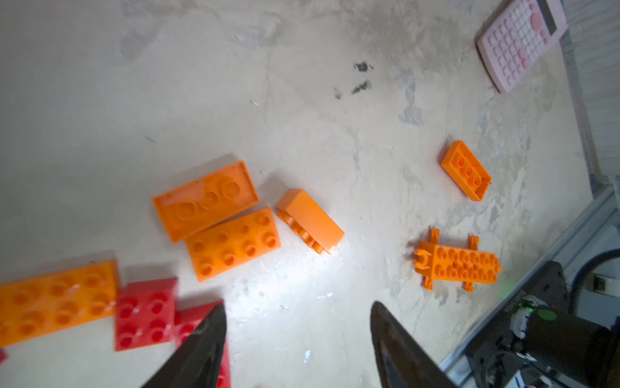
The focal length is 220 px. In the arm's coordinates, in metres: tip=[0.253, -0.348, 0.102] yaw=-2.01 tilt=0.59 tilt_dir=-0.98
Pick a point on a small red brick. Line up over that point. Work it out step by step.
Small red brick: at (146, 314)
Spot straight below the gripper: (260, 257)
Error right in the image ≈ -0.074 m
Error up in the image ≈ -0.021 m
Image right, in the arm's axes = (cos(yaw), sin(yaw)) = (cos(-2.01), sin(-2.01)) = (-0.425, -0.905)
Image up, in the arm's axes = (-sin(yaw), cos(yaw)) = (0.905, -0.425)
Move = error right · image right + error up · image up = -0.074 · (-0.425, -0.905) + (-0.021) · (0.905, -0.425) = (0.012, 0.076) m
Goal = tip + move = (0.253, -0.348) + (0.012, 0.076) = (0.265, -0.272) m
Length of the move = √(0.012² + 0.076²) = 0.077 m
Lined up already (within 0.02 m)? 0.077 ≥ 0.02, so no
